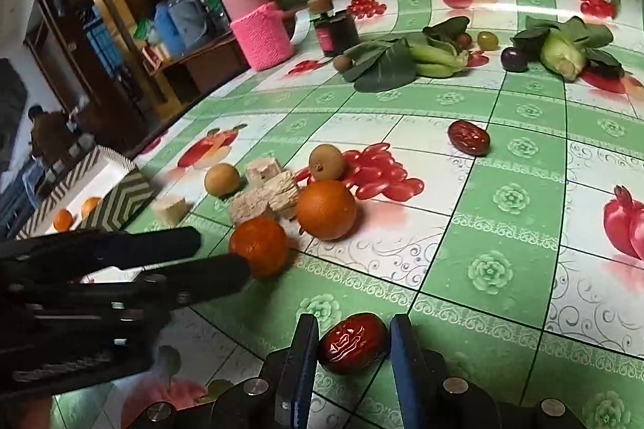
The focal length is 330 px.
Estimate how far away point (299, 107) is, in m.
0.311
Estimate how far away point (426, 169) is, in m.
0.193
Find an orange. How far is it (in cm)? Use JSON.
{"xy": [259, 240], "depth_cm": 15.9}
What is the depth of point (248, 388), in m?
0.077
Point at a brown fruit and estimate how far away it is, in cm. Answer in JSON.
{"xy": [325, 159], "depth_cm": 19.8}
